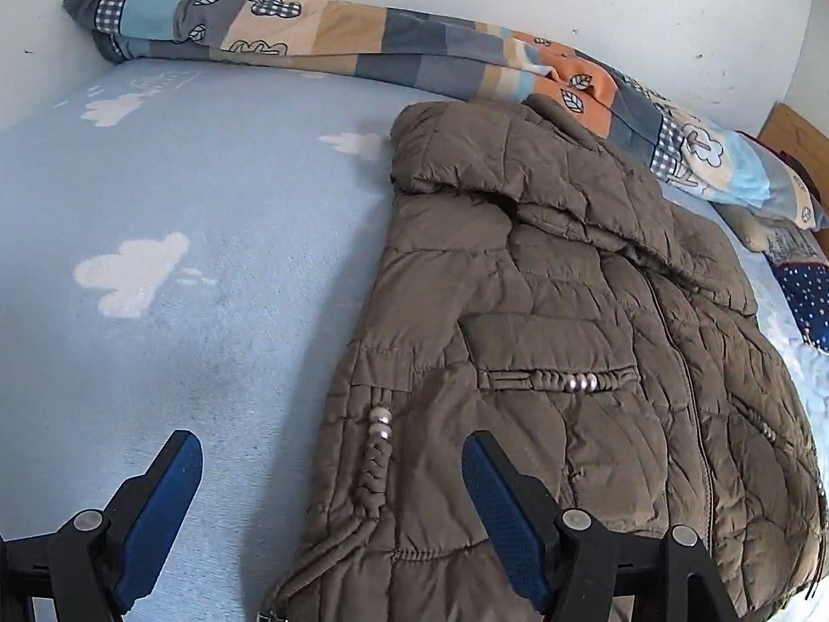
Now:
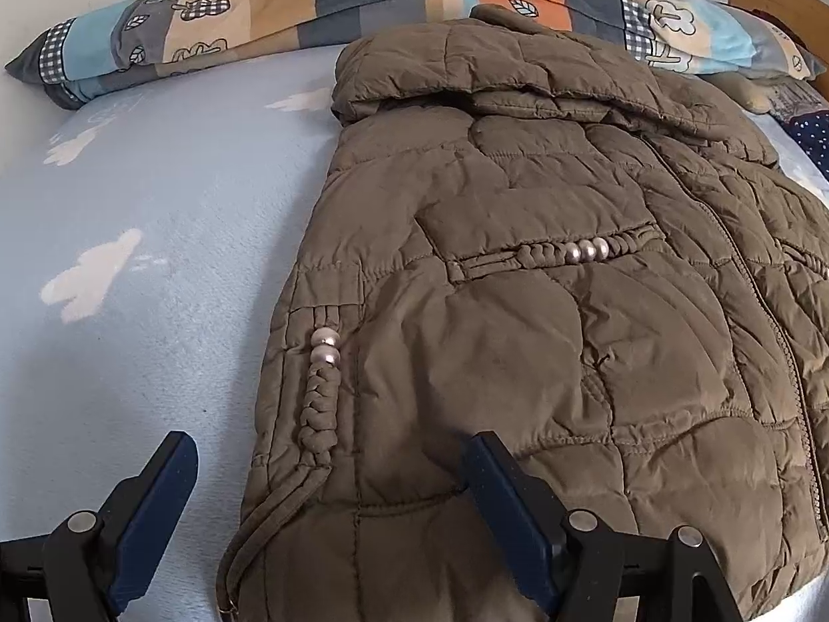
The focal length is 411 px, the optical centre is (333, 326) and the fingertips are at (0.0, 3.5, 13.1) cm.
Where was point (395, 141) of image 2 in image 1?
[449, 236]
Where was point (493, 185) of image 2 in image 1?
[522, 306]
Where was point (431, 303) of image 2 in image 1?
[467, 405]
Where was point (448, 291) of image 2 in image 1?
[477, 396]
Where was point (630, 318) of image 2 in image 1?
[600, 447]
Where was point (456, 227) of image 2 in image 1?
[490, 341]
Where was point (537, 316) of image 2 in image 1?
[538, 432]
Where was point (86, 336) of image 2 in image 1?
[129, 338]
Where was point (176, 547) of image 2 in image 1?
[219, 560]
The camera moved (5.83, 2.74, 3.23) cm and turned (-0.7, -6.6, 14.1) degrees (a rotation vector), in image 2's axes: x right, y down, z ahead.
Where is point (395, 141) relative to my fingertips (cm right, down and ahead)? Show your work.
In image 1: (449, 236)
Lens distortion: small
With the camera's turn undone = (449, 236) rotated by (0.7, 6.6, -14.1) degrees = (474, 195)
Parallax in x = 474 - 395 = 79 px
Pixels from centre = 474 - 333 = 141 px
Depth = (focal length · move right - pixels from centre · move ahead) / parallax = (411 · 5.83 - 141 · 3.23) / 79 = (2396.13 - 455.43) / 79 = 1940.7 / 79 = 24.6 cm
Right of the camera ≈ 4.0 cm
Down from the camera ≈ -12.1 cm
Offset = (right, down, depth) - fingertips = (4.0, -12.1, 24.6) - (0.0, 3.5, 13.1) = (4.0, -15.6, 11.5) cm
Between the fingers? no
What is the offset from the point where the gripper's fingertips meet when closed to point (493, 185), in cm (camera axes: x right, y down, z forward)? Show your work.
In image 1: (522, 306)
Lens distortion: large, but it has little effect on this depth
With the camera's turn undone = (522, 306) rotated by (0.7, 6.6, -14.1) degrees = (570, 245)
Parallax in x = 570 - 493 = 77 px
Pixels from centre = 570 - 333 = 237 px
Depth = (focal length · move right - pixels from centre · move ahead) / parallax = (411 · 5.83 - 237 · 3.23) / 77 = (2396.13 - 765.51) / 77 = 1630.62 / 77 = 21.2 cm
Right of the camera ≈ 9.1 cm
Down from the camera ≈ -8.1 cm
Offset = (right, down, depth) - fingertips = (9.1, -8.1, 21.2) - (0.0, 3.5, 13.1) = (9.1, -11.6, 8.1) cm
Between the fingers? no
